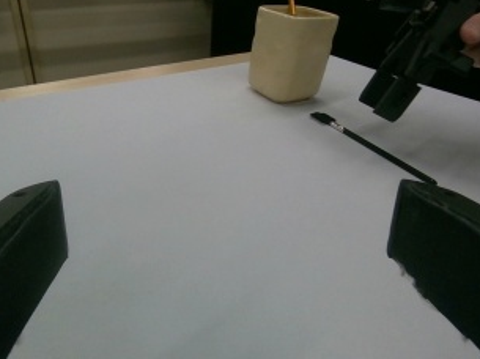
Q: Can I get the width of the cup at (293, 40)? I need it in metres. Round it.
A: 0.10m
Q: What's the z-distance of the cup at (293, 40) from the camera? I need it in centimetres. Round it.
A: 41cm
